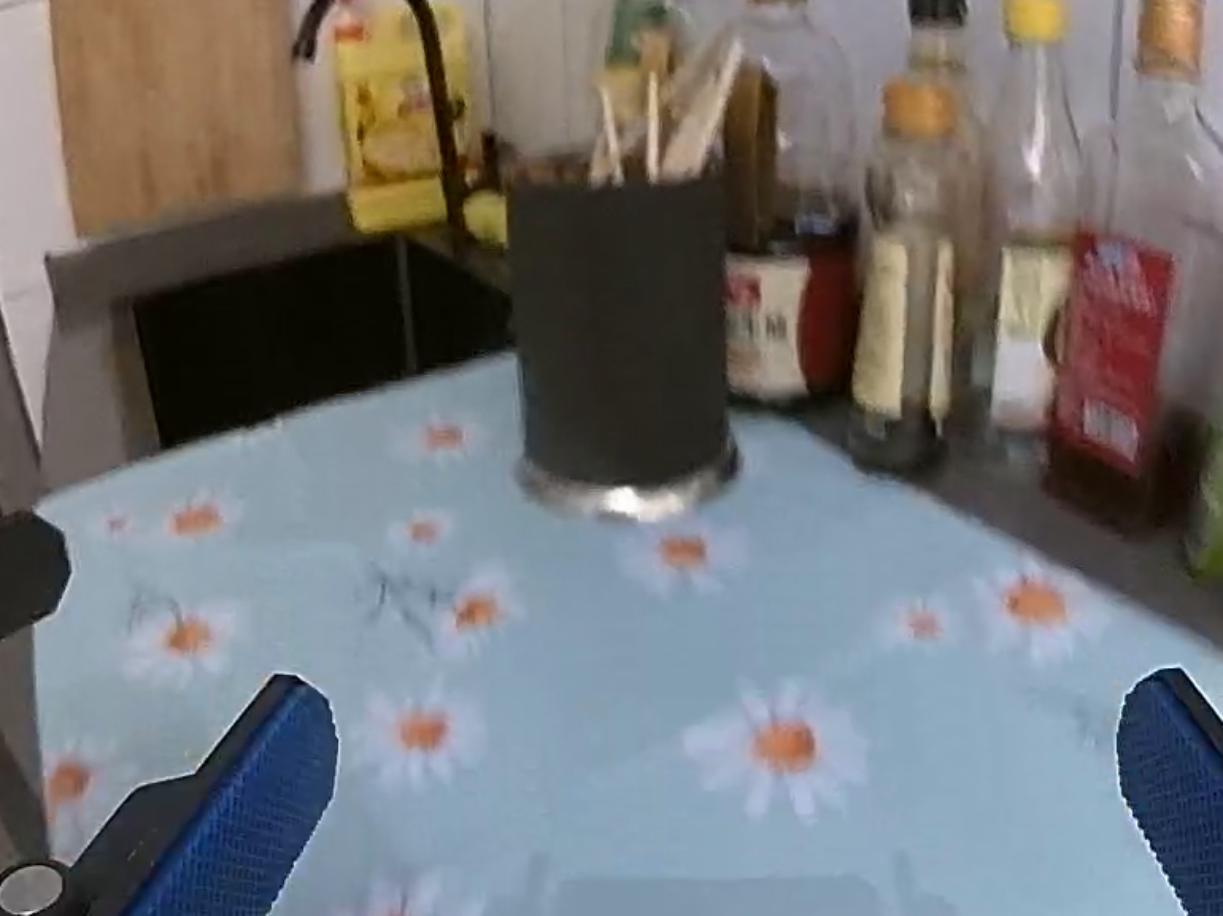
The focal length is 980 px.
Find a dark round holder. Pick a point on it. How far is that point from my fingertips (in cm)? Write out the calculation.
Where the fingertips would meet: pixel (722, 678), depth ≈ 12.9 cm
Dark round holder: pixel (615, 267), depth ≈ 43.2 cm
Forward = object depth - fingertip depth = 43.2 - 12.9 = 30.3 cm
Right of the fingertips ≈ -4.5 cm
Down from the fingertips ≈ -10.0 cm
Straight-line distance = √(forward² + right² + down²) = √(30.3² + (-4.5)² + (-10.0)²) = 32.2 cm
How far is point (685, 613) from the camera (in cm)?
40.7
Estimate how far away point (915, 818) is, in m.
0.299
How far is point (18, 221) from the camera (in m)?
0.803
